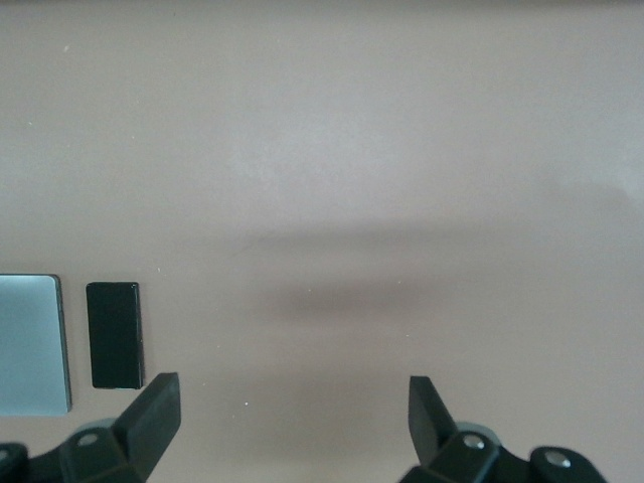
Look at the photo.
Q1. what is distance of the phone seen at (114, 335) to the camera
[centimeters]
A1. Around 55.1 cm.

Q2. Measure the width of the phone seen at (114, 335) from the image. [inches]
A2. Something like 2.9 in.

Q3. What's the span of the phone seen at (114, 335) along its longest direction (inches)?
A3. Around 6.1 in, longest side.

